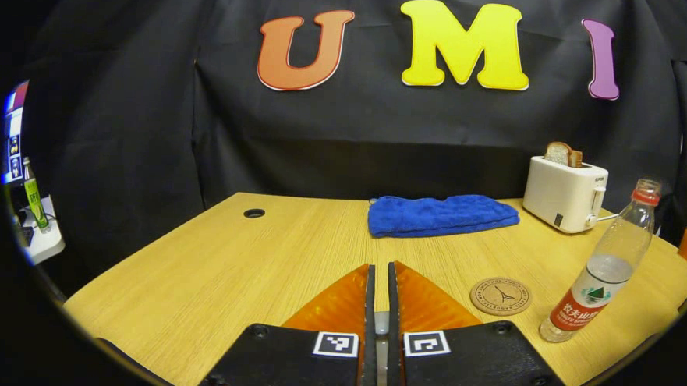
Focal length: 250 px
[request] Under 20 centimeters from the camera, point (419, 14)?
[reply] no
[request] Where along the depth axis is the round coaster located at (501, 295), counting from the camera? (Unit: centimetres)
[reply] 26.0
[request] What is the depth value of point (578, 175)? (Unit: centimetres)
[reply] 31.6
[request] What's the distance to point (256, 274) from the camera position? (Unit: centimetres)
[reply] 35.2
